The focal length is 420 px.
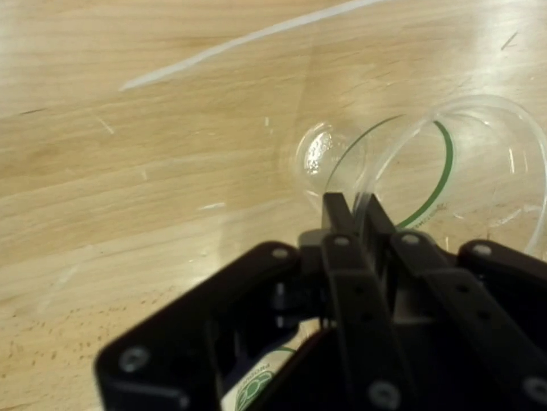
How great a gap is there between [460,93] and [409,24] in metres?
0.05

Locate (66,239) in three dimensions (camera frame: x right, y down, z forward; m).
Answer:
(-0.131, 0.022, 0.269)

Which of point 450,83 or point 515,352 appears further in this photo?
point 450,83

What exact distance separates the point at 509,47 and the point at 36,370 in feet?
1.25

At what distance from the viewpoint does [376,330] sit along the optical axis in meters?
0.08

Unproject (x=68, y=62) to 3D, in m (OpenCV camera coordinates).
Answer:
(-0.112, -0.078, 0.233)

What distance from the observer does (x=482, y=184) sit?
10.99 inches

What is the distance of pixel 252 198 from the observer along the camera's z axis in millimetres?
270

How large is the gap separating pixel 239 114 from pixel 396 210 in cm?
12.2

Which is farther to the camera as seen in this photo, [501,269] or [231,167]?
[231,167]

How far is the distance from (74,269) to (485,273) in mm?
251

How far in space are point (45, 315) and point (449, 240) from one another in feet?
0.92

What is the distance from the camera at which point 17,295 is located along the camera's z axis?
0.28 metres

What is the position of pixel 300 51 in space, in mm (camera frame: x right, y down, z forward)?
(16, -89, 241)

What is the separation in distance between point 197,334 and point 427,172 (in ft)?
0.74

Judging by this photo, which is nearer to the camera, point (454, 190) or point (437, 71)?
point (437, 71)

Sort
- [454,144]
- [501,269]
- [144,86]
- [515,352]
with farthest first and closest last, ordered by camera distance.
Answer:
[454,144] → [144,86] → [501,269] → [515,352]

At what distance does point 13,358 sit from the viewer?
297 mm

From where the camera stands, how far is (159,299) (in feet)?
0.95

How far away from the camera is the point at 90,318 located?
29.1cm

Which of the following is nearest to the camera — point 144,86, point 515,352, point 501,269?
point 515,352

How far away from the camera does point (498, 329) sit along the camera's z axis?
0.08 meters

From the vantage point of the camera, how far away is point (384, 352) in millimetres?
76
